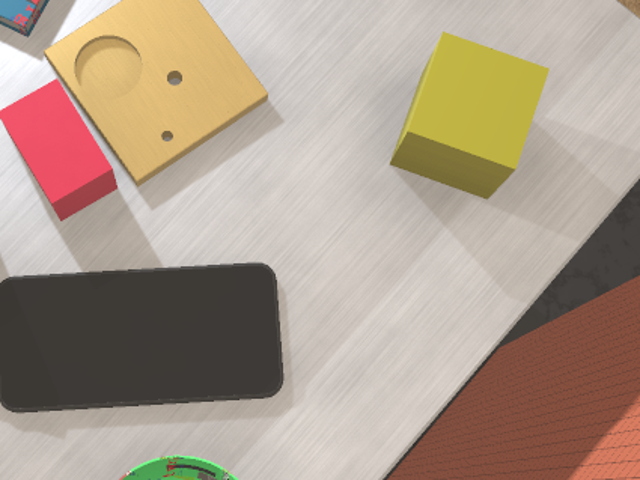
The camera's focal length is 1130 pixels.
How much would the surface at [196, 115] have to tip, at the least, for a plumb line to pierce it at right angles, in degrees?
0°
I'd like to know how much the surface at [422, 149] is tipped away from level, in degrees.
90°
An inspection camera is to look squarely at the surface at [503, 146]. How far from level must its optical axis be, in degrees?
90°
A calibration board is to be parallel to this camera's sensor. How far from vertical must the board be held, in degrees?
76°
